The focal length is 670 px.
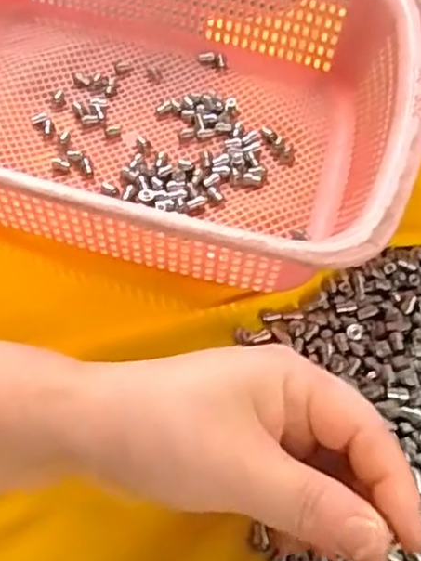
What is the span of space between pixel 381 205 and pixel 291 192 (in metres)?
0.101

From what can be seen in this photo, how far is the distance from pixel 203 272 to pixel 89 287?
63 millimetres

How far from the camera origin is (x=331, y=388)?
230 millimetres

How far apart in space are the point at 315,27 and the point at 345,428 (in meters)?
0.281

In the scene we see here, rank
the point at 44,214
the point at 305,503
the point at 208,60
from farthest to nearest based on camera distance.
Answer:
1. the point at 208,60
2. the point at 44,214
3. the point at 305,503

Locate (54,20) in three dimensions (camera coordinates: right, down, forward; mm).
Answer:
(-105, -175, 439)

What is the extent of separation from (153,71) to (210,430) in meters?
0.279

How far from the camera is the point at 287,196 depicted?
0.385 m

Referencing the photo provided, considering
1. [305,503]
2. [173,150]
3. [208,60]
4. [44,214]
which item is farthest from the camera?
[208,60]

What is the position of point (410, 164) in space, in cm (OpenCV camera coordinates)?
(8.9, -5.2, 30.3)

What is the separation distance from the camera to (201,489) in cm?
21.7

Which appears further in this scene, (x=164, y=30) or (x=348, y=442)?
(x=164, y=30)

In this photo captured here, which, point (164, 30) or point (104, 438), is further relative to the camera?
point (164, 30)

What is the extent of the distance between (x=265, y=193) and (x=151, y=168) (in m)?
0.067

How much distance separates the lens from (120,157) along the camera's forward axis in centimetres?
38.6

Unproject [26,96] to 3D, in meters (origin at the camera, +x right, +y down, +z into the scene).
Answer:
(-0.114, -0.115, 0.405)

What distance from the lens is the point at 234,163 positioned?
38.7cm

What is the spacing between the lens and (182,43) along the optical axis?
43.8 cm

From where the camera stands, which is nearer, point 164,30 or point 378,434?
point 378,434

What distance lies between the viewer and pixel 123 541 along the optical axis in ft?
0.911

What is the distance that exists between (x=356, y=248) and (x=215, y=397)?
0.094 metres

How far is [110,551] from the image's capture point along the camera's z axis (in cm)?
27.4

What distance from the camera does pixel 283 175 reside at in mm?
391
